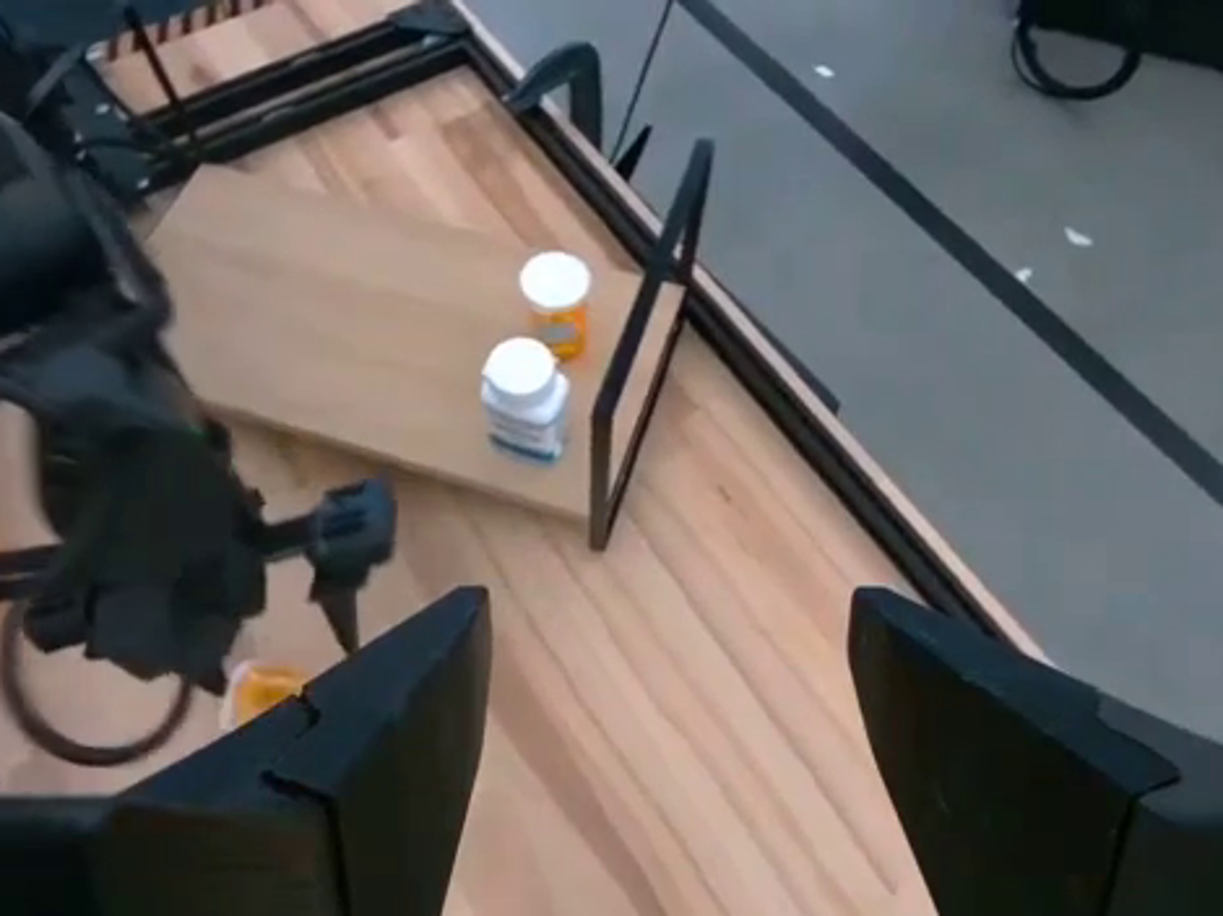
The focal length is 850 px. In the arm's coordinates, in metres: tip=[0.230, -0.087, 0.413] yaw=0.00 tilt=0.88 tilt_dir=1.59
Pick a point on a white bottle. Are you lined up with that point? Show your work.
White bottle: at (521, 381)
Where the gripper would land if it went straight down: (629, 875)
Error right in the picture: about -0.060 m
Error up in the picture: about 0.245 m
Picture right, in the arm's axes = (cos(yaw), sin(yaw)) = (cos(0.00), sin(0.00)) = (1.000, 0.000)
Picture up, in the arm's axes = (-sin(yaw), cos(yaw)) = (0.000, 1.000)
Move = error right * picture right + error up * picture up = -0.060 * (1.000, 0.000) + 0.245 * (0.000, 1.000) = (-0.060, 0.245) m
Target = tip + move = (0.230, -0.087) + (-0.060, 0.245) = (0.170, 0.158) m
Length of the move = sqrt((-0.060)^2 + 0.245^2) = 0.252 m
Lined up (within 0.02 m)? 0.252 >= 0.02, so no
